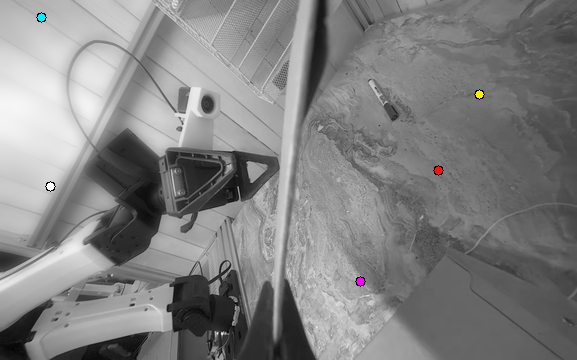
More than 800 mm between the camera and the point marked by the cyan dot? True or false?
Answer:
False.
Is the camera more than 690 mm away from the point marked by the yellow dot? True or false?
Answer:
False.
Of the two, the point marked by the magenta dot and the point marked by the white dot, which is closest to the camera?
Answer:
The point marked by the magenta dot.
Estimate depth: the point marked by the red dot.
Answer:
Roughly 279 mm.
